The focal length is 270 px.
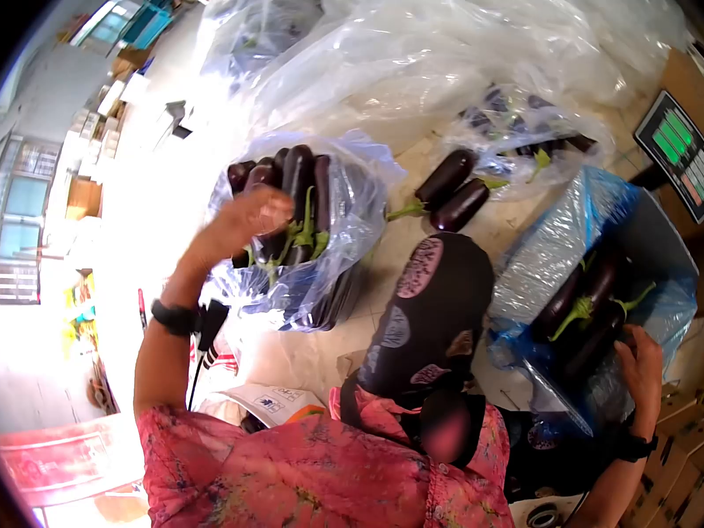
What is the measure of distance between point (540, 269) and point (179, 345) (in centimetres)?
48.5

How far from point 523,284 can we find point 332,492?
13.64 inches

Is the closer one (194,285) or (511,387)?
(194,285)

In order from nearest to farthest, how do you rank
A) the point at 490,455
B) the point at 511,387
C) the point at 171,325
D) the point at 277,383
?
the point at 171,325, the point at 490,455, the point at 511,387, the point at 277,383

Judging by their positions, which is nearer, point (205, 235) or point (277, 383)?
point (205, 235)

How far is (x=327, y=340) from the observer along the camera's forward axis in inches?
32.08

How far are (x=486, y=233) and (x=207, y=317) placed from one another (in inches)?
25.26

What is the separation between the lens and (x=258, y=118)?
1.733 ft

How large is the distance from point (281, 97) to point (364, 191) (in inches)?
11.32

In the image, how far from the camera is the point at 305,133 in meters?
0.569

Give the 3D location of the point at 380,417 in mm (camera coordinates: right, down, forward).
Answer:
(37, 212, 330)

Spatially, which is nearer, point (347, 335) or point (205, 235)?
point (205, 235)

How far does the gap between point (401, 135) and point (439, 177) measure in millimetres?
179

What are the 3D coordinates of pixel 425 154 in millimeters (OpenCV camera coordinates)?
(202, -309, 698)

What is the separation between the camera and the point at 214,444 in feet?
0.667

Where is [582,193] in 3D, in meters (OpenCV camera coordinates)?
(0.339, -0.110, 0.282)

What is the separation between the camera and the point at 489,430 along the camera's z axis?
0.335 metres

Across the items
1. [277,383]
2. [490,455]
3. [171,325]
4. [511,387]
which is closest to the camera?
[171,325]

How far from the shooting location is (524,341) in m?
0.318

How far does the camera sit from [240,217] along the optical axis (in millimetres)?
288

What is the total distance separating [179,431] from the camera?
19.8cm

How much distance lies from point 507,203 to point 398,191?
0.981 feet

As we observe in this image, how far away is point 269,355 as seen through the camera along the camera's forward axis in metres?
0.843
